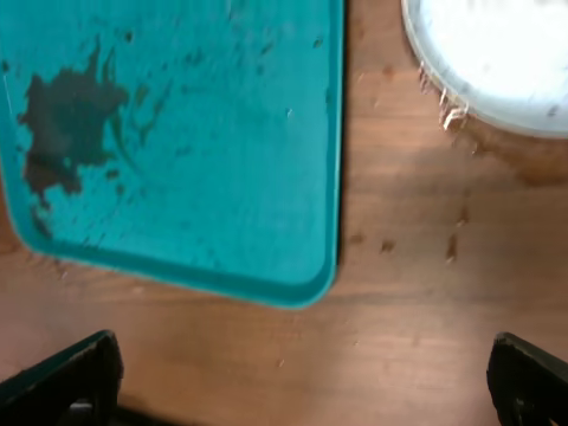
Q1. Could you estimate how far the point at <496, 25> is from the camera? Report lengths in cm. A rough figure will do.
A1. 22 cm

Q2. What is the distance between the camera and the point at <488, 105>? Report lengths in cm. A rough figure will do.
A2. 23 cm

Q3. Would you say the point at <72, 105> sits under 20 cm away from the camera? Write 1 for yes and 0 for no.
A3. 0

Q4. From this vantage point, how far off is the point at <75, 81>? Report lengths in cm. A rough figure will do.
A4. 39 cm

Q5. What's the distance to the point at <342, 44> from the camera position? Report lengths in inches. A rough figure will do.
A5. 10 in

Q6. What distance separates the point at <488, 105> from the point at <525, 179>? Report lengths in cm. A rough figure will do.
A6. 6 cm

